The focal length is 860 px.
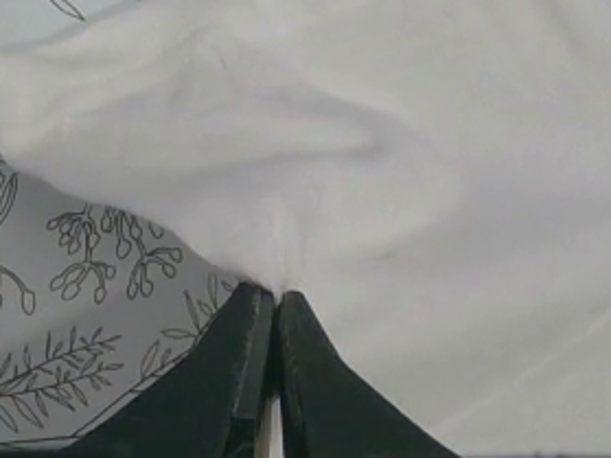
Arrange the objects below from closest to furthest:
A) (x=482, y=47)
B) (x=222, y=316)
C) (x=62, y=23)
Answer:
1. (x=222, y=316)
2. (x=62, y=23)
3. (x=482, y=47)

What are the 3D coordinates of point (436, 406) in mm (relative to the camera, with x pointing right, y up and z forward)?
(34, -46, 224)

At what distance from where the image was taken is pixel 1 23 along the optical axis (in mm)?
195

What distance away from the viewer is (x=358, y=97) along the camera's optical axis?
21.5 cm

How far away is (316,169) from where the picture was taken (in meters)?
0.206

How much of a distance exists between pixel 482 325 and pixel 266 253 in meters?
0.062

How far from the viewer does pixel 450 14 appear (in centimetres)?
22.4

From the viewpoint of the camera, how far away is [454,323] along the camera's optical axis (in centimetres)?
22.1

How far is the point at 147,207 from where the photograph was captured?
0.197 meters

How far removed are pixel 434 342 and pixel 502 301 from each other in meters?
0.022

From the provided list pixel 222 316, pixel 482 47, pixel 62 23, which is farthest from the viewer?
pixel 482 47

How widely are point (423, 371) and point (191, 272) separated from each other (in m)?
0.064

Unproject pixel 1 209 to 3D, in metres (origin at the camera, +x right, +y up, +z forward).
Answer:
(-0.070, 0.005, 0.195)

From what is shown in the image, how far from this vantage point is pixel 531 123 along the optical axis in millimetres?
229

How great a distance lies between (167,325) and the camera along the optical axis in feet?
0.675

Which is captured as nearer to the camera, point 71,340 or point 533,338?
point 71,340

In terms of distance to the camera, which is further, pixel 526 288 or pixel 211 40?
pixel 526 288

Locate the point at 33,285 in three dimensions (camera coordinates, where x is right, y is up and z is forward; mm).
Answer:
(-63, -13, 197)

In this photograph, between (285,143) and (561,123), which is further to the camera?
(561,123)

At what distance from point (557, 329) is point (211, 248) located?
9.9 centimetres

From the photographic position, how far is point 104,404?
201 millimetres

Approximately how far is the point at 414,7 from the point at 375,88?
24 mm

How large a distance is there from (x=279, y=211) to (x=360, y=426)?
119 millimetres
